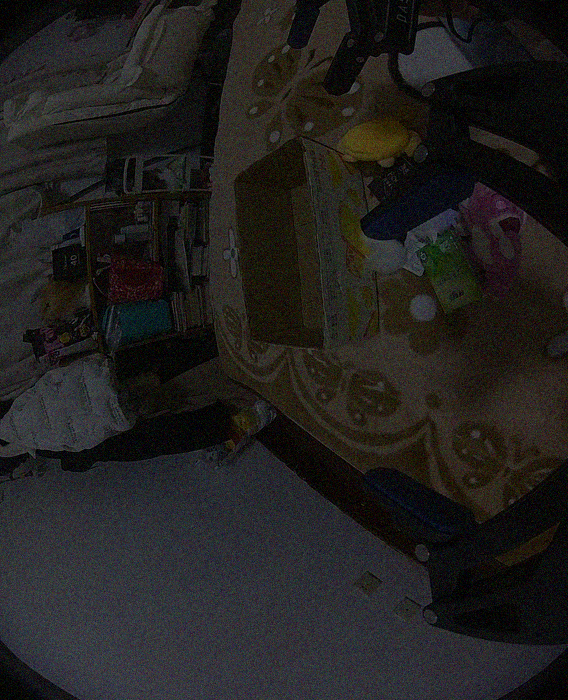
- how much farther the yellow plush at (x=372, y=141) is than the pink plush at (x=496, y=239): 6.1 cm.
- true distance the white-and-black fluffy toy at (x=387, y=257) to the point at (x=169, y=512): 122.9 cm.
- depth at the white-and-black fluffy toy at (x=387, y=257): 28.1 cm.
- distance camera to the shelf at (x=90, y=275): 89.9 cm.
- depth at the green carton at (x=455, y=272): 22.1 cm.
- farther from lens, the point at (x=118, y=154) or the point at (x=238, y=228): The point at (x=118, y=154).
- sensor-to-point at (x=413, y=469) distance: 35.4 cm.
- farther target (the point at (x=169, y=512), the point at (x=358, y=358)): The point at (x=169, y=512).
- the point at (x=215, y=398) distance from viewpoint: 126.5 cm.
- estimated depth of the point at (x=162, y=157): 106.5 cm.
